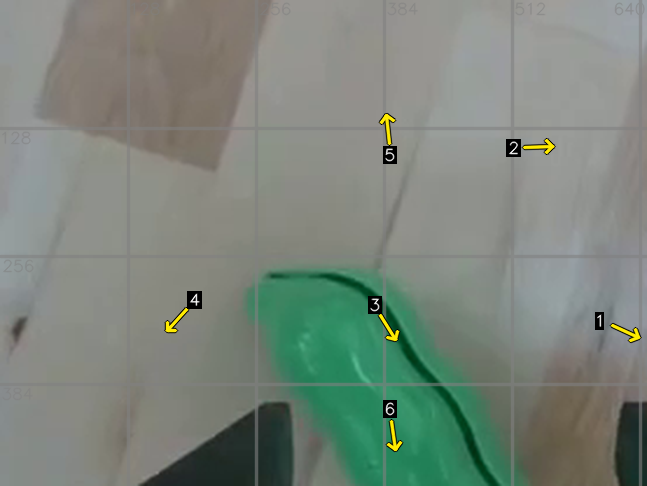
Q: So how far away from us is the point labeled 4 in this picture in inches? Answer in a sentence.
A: It's about 7.1in away.
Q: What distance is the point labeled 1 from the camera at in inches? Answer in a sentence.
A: I'd estimate 6.6in.
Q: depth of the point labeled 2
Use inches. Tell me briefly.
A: 6.9in from the camera.
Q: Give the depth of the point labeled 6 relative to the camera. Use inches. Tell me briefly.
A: 5.8in.
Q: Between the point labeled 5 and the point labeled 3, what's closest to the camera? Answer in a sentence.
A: The point labeled 3 is closest.
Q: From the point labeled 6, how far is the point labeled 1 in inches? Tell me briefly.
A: roughly 2.6in
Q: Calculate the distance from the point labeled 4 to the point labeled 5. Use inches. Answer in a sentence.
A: They're about 2.8in apart.
